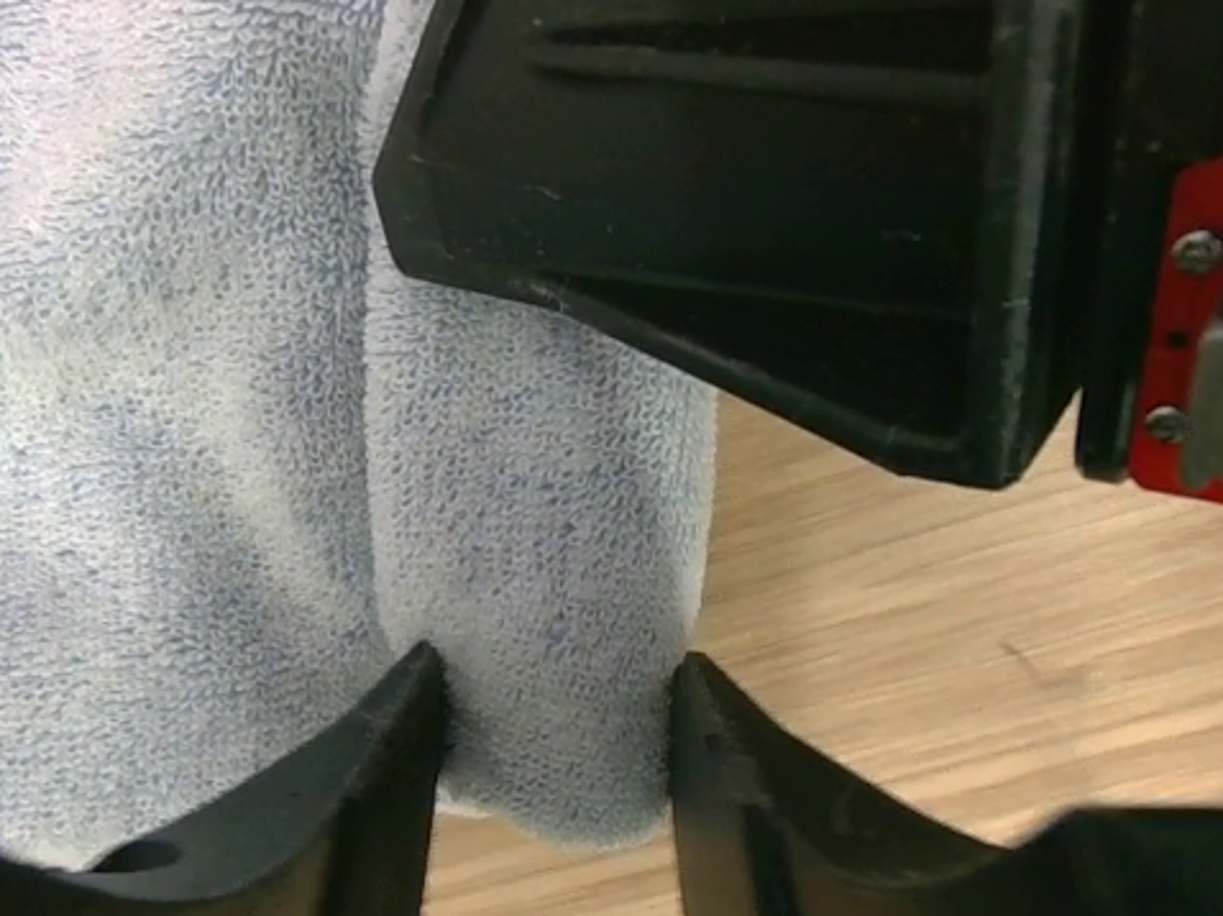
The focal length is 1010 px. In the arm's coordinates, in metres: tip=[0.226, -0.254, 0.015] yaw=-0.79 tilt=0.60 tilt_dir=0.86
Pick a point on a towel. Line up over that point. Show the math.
Towel: at (136, 464)
Spot straight below the gripper: (563, 676)
Gap right in the image ≈ -0.057 m
Gap up in the image ≈ 0.033 m
Image right, in the arm's axes = (cos(yaw), sin(yaw)) = (cos(-0.79), sin(-0.79)) = (0.704, -0.710)
Image up, in the arm's axes = (-sin(yaw), cos(yaw)) = (0.710, 0.704)
Move = gap right × image right + gap up × image up = -0.057 × (0.704, -0.710) + 0.033 × (0.710, 0.704) = (-0.017, 0.064) m
Target = tip + move = (0.226, -0.254) + (-0.017, 0.064) = (0.209, -0.190) m
Distance to move = √((-0.017)² + 0.064²) = 0.066 m
Already lined up (within 0.02 m)? 0.066 ≥ 0.02, so no
